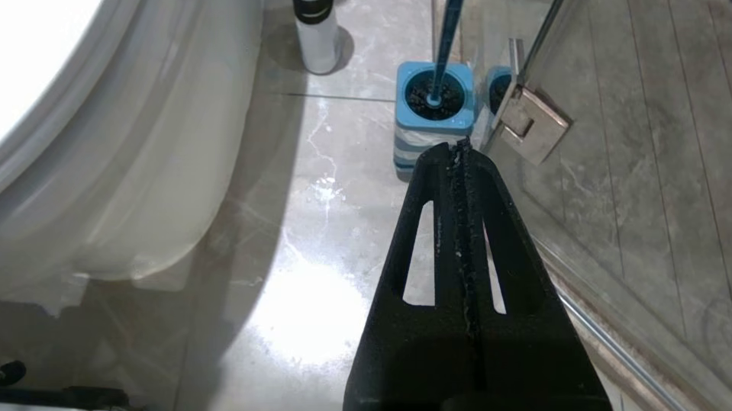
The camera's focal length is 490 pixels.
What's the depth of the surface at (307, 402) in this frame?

66.8 cm

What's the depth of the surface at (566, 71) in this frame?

39.4 cm

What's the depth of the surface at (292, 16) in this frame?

87.1 cm

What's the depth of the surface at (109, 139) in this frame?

38.8 cm

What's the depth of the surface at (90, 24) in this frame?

33.6 cm

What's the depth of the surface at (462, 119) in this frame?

61.2 cm

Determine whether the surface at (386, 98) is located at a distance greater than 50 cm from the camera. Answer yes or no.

yes

